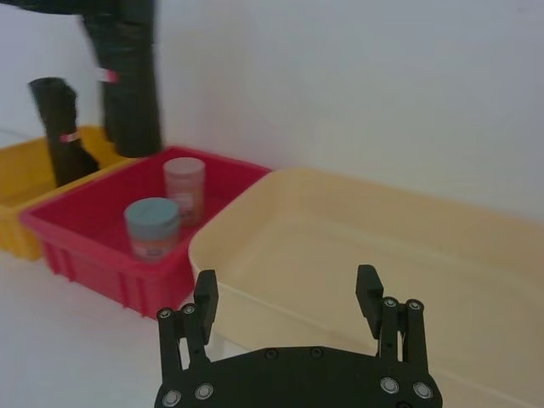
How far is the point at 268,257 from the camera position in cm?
40.4

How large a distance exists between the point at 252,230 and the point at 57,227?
7.92 inches

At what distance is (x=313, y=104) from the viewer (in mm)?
421

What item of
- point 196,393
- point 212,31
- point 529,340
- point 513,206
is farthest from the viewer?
point 212,31

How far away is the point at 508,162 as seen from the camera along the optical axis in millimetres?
351

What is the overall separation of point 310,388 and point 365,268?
82 millimetres

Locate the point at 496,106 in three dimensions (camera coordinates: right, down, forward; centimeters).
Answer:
(22.6, -9.8, 33.4)

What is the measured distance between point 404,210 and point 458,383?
256 mm

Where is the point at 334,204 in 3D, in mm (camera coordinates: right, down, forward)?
(83, 1, 456)

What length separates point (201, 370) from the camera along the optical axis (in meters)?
0.108

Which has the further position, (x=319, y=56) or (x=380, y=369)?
(x=319, y=56)

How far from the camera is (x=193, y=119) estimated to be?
510mm

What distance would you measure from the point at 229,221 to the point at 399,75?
0.243 m

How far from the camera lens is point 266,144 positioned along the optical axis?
0.477 m

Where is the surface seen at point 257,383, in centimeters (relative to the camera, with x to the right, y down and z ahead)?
(-0.5, 5.6, 10.2)

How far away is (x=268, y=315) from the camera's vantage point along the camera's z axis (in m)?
0.240

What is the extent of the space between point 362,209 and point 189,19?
340 millimetres

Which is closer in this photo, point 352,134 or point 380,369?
point 380,369

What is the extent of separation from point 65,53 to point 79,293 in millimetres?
428

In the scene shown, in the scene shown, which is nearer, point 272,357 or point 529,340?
point 272,357

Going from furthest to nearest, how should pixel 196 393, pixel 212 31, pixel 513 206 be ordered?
pixel 212 31, pixel 513 206, pixel 196 393

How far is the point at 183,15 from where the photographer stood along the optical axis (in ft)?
1.445

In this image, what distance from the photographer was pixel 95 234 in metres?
0.407
